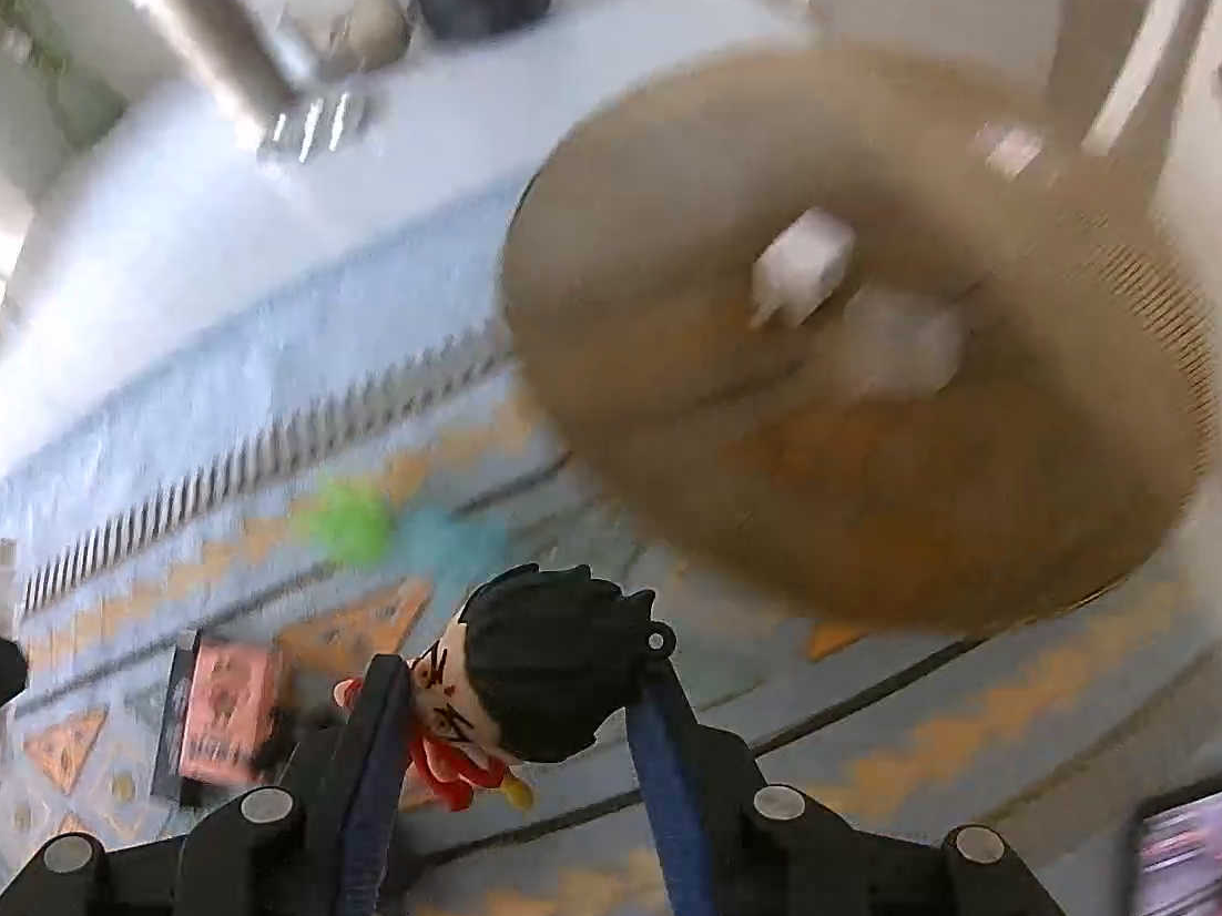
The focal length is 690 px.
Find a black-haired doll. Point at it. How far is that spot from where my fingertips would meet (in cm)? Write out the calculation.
Where the fingertips would meet: pixel (518, 688), depth ≈ 12.9 cm
Black-haired doll: pixel (545, 651), depth ≈ 10.6 cm
Ahead = object depth − fingertip depth = 10.6 − 12.9 = -2.3 cm
Right of the fingertips ≈ 0.4 cm
Down from the fingertips ≈ -1.3 cm
Distance = √(ahead² + right² + down²) = √((-2.3)² + 0.4² + (-1.3)²) = 2.7 cm
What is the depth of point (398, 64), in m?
0.477
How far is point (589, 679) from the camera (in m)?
0.103
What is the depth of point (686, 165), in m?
0.268
